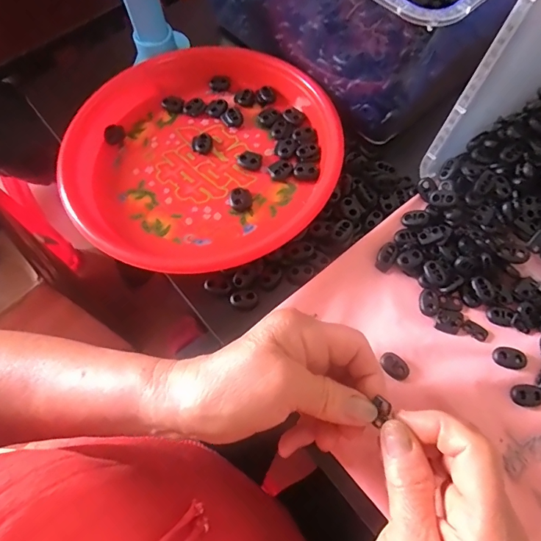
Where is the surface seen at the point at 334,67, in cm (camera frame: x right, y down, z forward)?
(5.3, -16.8, 34.0)

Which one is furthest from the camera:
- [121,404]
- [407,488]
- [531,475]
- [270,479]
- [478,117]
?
[270,479]

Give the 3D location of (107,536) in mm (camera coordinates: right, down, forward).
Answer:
(-85, 140, 216)

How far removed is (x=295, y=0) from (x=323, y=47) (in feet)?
0.14

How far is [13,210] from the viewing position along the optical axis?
92.2 cm

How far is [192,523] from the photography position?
10.26 inches

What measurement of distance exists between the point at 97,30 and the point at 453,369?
82.2 cm

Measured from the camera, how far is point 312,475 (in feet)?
1.68

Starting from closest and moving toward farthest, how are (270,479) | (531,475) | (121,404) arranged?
(121,404), (531,475), (270,479)

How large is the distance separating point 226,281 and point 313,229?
0.266 ft

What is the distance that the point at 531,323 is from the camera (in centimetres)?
30.4

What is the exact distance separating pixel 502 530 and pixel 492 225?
212 mm

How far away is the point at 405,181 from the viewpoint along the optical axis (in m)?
0.36

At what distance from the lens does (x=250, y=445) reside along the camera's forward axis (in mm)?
537

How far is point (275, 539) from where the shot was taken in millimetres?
316

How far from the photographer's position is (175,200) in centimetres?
35.7

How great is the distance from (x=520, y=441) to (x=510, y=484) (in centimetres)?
2.8

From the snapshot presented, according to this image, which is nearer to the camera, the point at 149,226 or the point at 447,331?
the point at 447,331

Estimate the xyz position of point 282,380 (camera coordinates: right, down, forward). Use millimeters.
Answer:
(6, 59, 220)

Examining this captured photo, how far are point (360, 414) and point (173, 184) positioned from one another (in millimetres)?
245

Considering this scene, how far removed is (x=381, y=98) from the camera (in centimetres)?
33.7

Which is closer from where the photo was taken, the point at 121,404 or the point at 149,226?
the point at 121,404

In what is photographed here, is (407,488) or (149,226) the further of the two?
(149,226)
